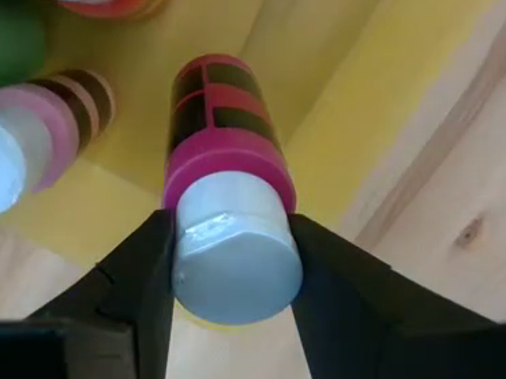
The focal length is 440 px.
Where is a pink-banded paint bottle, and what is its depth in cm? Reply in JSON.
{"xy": [229, 188], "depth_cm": 9.5}
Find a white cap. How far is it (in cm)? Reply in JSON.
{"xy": [237, 271], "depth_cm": 8.7}
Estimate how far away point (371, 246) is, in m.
0.223
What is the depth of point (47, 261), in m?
0.231
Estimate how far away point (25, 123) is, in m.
0.119
